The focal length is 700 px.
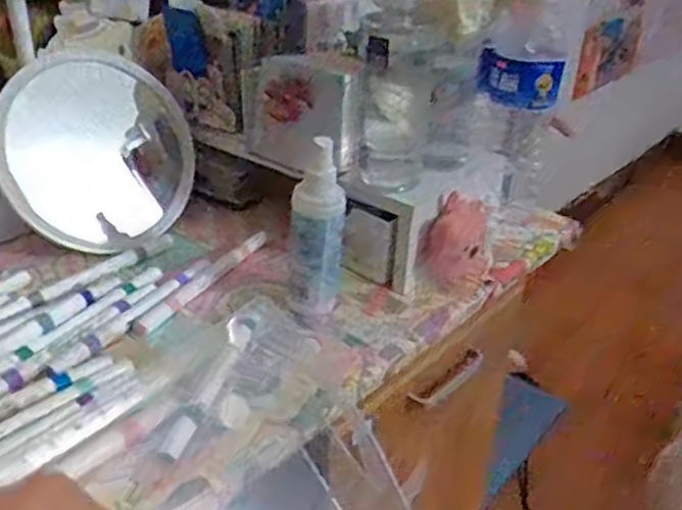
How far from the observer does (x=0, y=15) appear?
22.53 inches

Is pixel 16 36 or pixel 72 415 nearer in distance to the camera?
pixel 72 415

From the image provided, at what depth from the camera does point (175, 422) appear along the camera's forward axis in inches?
16.34

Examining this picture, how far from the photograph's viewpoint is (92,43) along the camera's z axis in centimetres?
60.6

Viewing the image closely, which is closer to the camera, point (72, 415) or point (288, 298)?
point (72, 415)

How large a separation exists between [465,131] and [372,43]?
16.7 cm

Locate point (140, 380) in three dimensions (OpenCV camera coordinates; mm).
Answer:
(-128, 81, 447)

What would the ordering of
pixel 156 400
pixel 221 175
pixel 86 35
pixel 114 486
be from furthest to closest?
pixel 221 175
pixel 86 35
pixel 156 400
pixel 114 486

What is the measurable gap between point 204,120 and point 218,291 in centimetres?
19.2

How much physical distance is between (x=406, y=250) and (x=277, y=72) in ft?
0.596

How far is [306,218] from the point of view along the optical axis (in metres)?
0.498

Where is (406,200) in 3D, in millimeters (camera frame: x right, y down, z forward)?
(51, -42, 543)

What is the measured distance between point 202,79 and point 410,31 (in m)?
0.221

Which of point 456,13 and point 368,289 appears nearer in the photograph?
point 456,13

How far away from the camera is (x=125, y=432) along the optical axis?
1.330 feet

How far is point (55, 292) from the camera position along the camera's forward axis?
0.530 metres

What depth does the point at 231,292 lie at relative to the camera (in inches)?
21.60

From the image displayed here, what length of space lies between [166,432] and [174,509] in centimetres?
4.9

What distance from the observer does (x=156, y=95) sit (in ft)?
2.092

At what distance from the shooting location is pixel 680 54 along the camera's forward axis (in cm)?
81.0

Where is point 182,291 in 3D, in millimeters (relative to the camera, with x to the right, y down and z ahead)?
(-123, 28, 544)

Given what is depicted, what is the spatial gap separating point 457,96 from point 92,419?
38.7cm

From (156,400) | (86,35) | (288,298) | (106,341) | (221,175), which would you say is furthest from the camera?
(221,175)
